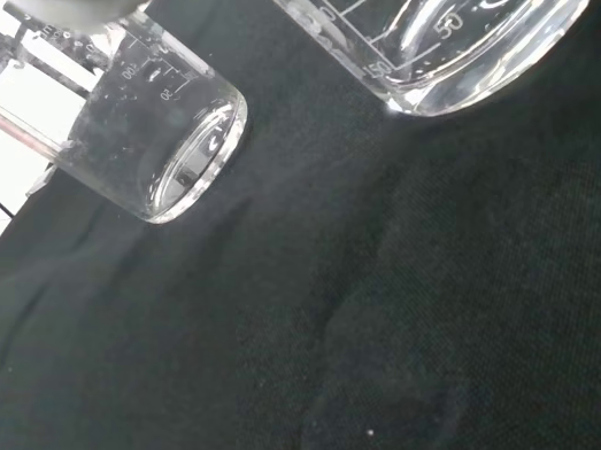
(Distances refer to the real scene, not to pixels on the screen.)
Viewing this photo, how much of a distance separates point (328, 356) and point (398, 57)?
0.064 meters

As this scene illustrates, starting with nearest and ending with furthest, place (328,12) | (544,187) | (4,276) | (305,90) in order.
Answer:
(544,187) < (328,12) < (305,90) < (4,276)

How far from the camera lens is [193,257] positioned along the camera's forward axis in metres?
0.224

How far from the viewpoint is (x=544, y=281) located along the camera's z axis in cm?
11.0

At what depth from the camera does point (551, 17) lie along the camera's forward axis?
0.141 metres

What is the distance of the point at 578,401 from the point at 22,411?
0.736 feet

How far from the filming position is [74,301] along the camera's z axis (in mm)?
294

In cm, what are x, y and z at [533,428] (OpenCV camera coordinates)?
(3.2, 2.8, 9.7)

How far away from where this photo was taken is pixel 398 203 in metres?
0.153

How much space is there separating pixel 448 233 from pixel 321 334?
35 millimetres

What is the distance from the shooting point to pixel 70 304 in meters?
0.296

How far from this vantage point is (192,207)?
253mm

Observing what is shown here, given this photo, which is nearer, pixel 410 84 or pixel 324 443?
pixel 324 443

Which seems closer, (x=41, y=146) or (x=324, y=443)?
(x=324, y=443)

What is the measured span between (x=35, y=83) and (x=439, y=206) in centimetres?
15.4

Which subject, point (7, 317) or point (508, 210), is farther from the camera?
point (7, 317)

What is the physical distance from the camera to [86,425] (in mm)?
212

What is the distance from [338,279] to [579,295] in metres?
0.060

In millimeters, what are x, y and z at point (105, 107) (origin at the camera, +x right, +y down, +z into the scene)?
(-67, -41, 244)

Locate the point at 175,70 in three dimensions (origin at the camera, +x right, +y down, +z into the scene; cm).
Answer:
(-4.5, -5.6, 25.3)

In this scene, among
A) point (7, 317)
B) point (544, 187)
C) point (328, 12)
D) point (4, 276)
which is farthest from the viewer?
point (4, 276)

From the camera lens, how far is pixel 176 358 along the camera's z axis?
192 millimetres

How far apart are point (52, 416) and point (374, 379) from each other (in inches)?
5.95
